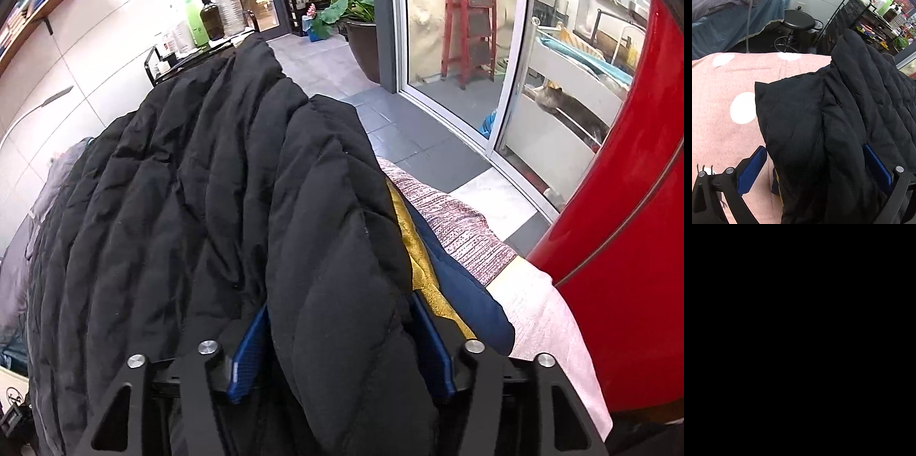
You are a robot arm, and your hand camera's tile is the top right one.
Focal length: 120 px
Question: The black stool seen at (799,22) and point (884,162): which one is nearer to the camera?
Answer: point (884,162)

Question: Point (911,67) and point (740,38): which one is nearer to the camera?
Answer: point (740,38)

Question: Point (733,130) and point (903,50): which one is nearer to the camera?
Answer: point (733,130)

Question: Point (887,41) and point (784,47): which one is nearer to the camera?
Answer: point (887,41)

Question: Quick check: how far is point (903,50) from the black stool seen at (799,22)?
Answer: 1557 millimeters

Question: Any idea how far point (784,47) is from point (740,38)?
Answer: 526 millimeters

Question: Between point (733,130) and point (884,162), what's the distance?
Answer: 247 millimeters

